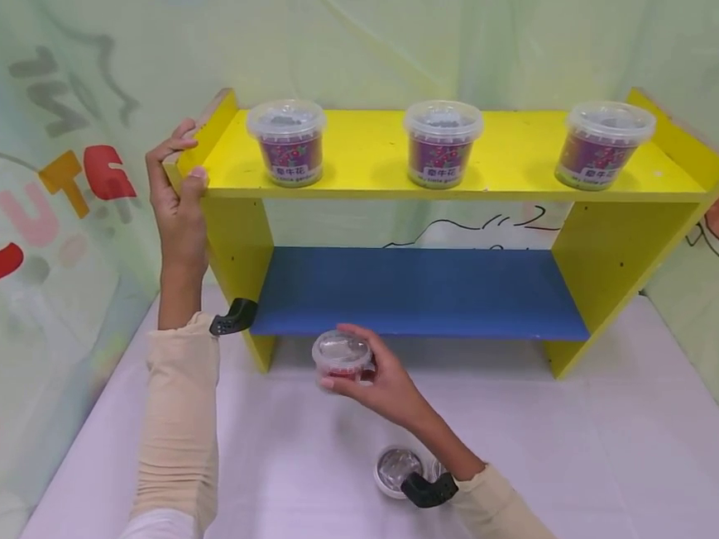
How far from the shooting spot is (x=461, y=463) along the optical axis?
39.4cm

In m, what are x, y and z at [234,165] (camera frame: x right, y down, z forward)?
(-0.128, -0.119, 0.413)

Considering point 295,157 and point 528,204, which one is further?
point 528,204

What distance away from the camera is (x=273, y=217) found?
2.182 feet

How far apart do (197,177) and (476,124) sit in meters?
0.256

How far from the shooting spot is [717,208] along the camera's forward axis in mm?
649

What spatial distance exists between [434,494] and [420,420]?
0.276 ft

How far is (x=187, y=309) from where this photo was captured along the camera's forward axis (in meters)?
0.393

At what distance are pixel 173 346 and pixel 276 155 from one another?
0.215 meters

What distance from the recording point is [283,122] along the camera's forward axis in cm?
35.5

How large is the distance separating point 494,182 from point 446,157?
0.064 metres

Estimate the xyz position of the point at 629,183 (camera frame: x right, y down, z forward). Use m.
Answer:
(0.256, -0.090, 0.372)

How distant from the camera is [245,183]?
0.390 m

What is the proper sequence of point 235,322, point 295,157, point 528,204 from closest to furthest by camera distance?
1. point 295,157
2. point 235,322
3. point 528,204

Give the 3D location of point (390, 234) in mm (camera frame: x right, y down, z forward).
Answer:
(58, -70, 723)

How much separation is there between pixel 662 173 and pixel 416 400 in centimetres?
35.1

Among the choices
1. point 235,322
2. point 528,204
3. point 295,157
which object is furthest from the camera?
point 528,204

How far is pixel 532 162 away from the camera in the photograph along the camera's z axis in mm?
396

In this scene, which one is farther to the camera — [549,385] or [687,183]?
[549,385]

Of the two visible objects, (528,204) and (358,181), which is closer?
(358,181)

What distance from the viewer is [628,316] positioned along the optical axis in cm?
75.9

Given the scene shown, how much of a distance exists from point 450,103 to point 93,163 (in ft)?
1.774

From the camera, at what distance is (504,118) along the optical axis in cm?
48.2
